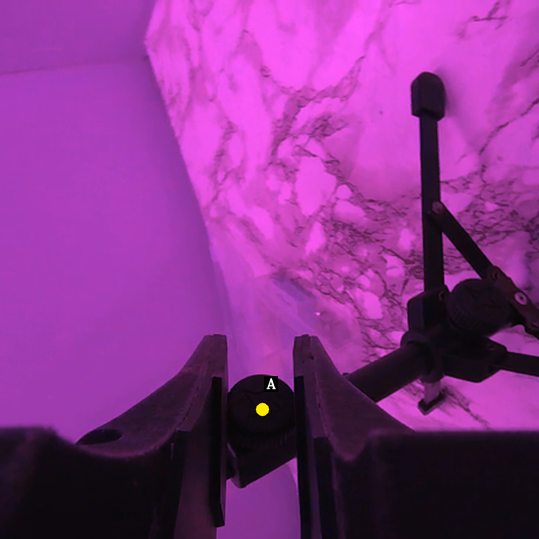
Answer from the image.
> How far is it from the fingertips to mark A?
About 0.022 meters.
